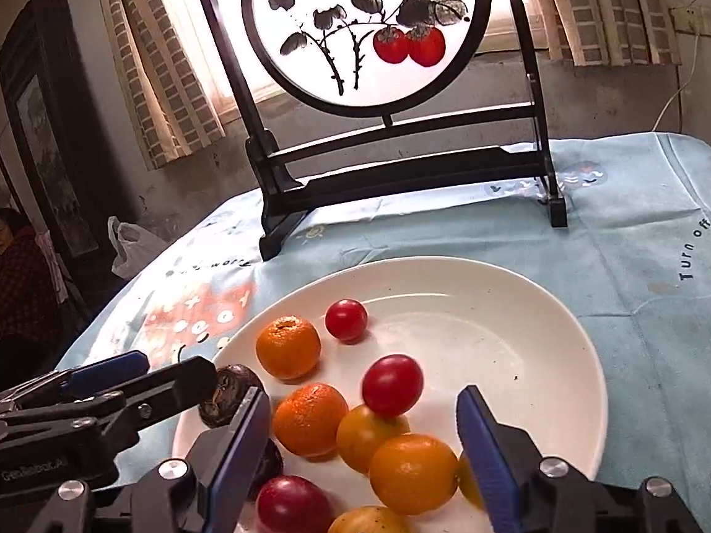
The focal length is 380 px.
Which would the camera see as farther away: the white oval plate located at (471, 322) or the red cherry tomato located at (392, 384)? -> white oval plate
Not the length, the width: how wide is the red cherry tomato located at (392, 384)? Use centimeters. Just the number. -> 3.1
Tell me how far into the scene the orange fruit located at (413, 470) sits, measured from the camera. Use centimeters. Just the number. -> 14.3
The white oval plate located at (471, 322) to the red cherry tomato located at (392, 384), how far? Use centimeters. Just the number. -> 10.8
